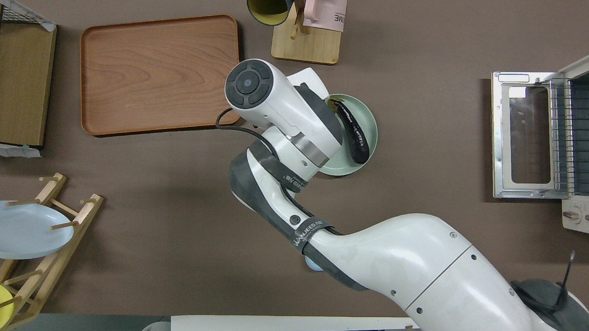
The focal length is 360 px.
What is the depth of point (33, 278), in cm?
75.4
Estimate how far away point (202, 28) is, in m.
0.873
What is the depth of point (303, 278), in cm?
82.5
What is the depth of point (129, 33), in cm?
87.6
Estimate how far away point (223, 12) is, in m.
0.878
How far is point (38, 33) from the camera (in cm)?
85.4
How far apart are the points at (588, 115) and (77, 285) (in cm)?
122.2
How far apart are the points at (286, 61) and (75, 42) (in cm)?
51.2
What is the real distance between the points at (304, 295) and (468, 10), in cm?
77.6
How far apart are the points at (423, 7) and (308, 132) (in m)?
0.565
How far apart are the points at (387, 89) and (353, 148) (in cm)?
17.6
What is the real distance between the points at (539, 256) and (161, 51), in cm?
100.7
